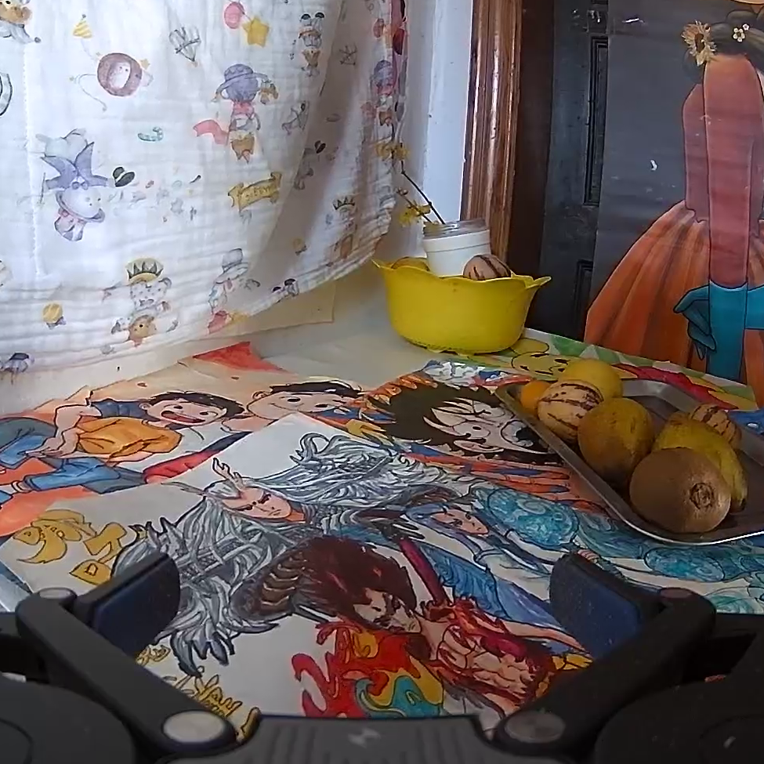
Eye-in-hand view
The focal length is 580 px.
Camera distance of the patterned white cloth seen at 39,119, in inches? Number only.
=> 11.6
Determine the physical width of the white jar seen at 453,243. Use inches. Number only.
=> 3.1
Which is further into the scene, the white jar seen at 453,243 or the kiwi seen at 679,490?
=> white jar
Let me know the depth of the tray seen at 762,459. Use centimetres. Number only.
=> 39.6
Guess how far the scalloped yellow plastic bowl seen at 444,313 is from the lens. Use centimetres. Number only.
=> 66.3
